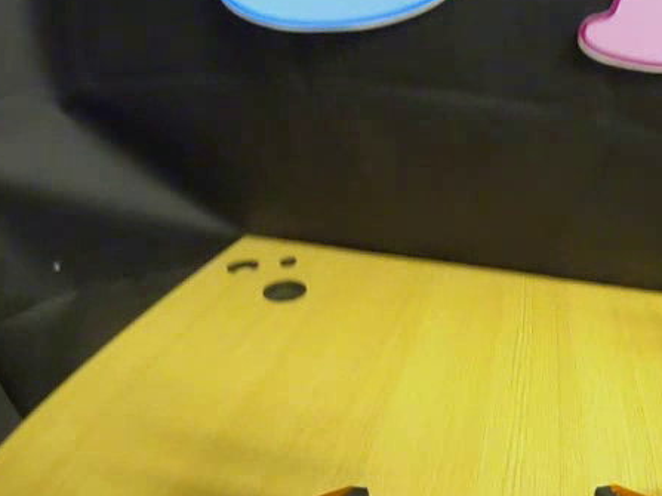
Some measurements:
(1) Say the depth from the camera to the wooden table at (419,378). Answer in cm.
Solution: 40.3
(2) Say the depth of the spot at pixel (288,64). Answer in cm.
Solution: 49.5
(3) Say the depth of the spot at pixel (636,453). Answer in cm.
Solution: 28.5
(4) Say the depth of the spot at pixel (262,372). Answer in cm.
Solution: 42.2
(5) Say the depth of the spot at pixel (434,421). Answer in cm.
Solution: 35.1
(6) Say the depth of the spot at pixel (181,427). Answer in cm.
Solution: 35.3
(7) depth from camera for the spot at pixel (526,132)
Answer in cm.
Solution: 45.5
